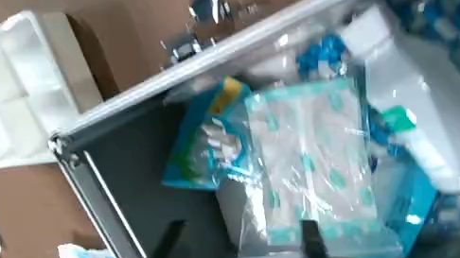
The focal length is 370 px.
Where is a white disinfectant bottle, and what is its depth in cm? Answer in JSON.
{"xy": [436, 113], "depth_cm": 17.2}
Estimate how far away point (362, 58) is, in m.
0.185
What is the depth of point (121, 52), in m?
0.329
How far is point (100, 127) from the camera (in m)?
0.218
